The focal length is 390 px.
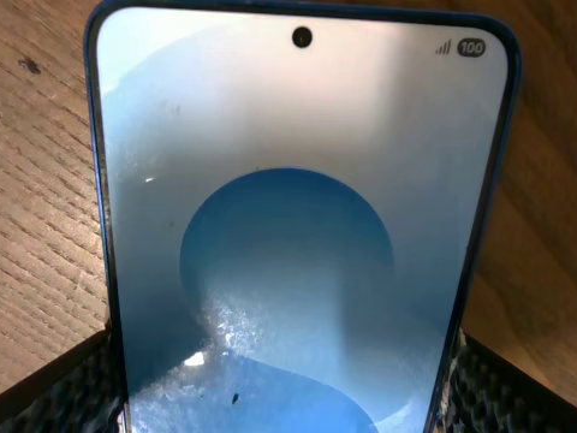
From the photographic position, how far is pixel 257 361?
0.290 feet

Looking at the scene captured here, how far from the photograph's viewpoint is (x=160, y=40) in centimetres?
7.0

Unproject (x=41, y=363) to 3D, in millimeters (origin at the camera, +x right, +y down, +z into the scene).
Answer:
(-64, 38, 99)

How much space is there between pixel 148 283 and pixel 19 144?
39mm

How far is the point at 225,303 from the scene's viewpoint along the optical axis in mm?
84

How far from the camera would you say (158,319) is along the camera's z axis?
3.39 inches

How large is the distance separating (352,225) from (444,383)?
0.151 feet

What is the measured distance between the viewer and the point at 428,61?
2.77 inches

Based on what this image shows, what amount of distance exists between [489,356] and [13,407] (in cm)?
8.8

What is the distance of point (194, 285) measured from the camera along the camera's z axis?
0.083 metres

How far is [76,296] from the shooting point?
0.092 meters

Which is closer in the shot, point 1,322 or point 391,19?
point 391,19

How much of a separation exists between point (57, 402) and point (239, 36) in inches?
2.98

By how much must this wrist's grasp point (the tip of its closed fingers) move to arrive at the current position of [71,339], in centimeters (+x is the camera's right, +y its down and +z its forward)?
(-5.2, -0.3, 0.1)

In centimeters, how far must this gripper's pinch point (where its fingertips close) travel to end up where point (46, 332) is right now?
5.9

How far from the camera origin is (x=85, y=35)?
0.242ft

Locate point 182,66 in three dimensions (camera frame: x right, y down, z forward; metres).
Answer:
(-0.020, -0.027, 0.071)

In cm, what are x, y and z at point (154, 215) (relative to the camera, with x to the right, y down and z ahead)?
(-2.7, 0.0, 7.9)

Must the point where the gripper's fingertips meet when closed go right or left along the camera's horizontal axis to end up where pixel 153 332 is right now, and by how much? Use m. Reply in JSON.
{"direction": "left", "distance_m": 0.028}

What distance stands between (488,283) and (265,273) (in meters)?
0.052

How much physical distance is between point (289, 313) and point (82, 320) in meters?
0.052

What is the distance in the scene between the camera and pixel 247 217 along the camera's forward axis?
0.258 feet
